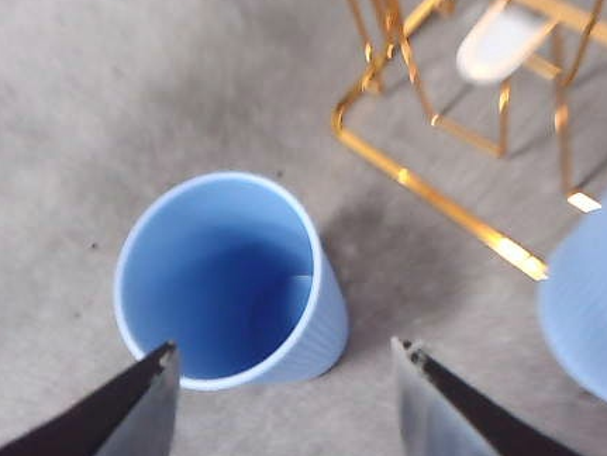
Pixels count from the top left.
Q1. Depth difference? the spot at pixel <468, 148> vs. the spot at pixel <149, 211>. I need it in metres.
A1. 0.079 m.

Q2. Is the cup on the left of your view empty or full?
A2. The cup on the left looks empty.

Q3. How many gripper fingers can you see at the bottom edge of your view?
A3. Two gripper fingers are visible.

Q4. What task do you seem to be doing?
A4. Picking up a cup

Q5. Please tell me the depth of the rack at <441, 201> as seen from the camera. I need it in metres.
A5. 0.328 m.

